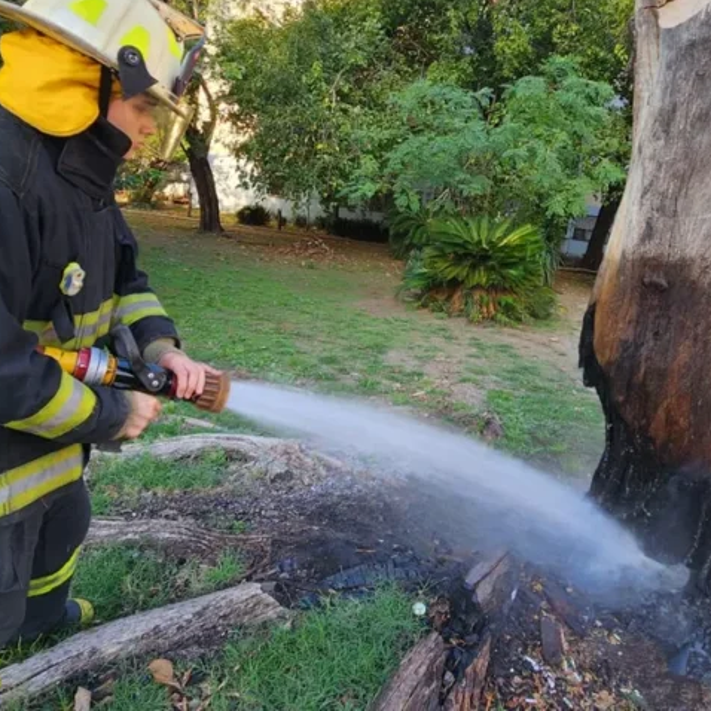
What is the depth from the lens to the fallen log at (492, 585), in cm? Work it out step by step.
Opposite edges: (508, 555), (484, 615)
True size parallel to the image plane ≈ 24.3 cm
Apparent size = √((508 - 484)² + (615 - 555)²) = 65 px
Focal length ≈ 640 px
Distance from the camera = focal length × true size / apparent size = 640 × 24.3 / 65 = 239.3 cm
